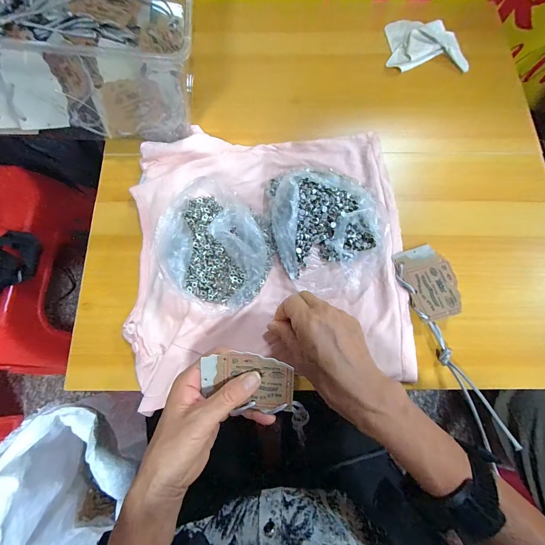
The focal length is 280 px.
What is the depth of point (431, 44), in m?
0.424
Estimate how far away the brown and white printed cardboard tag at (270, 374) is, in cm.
26.3
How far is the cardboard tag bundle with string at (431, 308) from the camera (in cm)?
30.9
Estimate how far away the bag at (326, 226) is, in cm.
33.7
